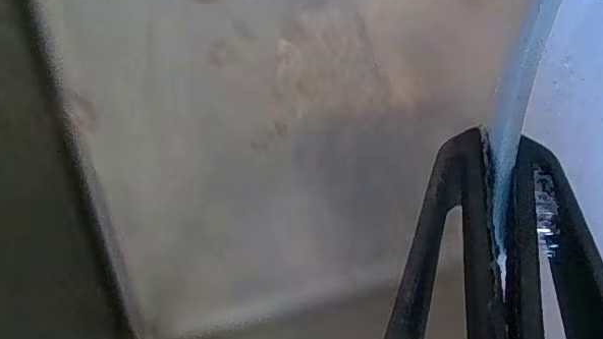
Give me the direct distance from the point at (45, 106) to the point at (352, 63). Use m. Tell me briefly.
About 0.193 m, straight-line.
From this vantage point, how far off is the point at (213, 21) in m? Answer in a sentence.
It's about 0.450 m away.
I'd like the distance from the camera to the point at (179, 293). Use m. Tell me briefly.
Depth: 0.454 m.
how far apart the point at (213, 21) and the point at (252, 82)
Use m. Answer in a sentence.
The distance is about 0.046 m.
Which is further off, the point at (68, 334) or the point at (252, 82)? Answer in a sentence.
The point at (252, 82) lies farther out.
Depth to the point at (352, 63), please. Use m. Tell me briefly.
Roughly 0.463 m from the viewpoint.
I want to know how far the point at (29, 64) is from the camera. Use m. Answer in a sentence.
It's 0.421 m away.
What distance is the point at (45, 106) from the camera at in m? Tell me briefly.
About 0.429 m.
